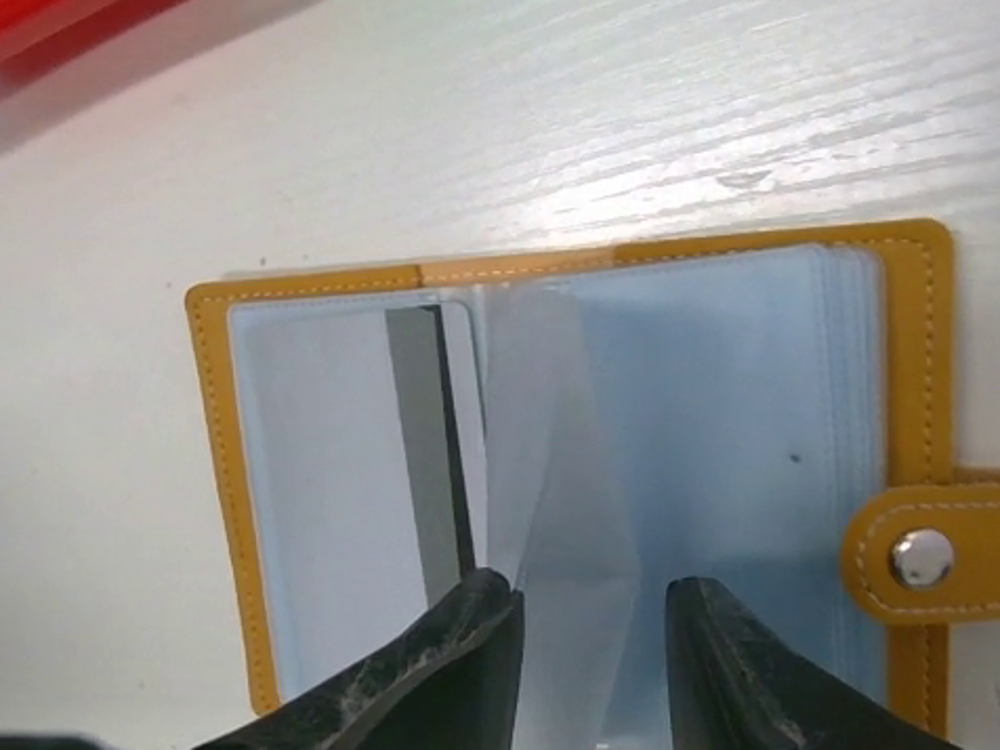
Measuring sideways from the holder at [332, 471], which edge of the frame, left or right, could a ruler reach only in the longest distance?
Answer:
Right.
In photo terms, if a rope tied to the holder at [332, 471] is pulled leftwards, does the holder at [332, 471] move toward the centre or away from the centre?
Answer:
Away from the centre.
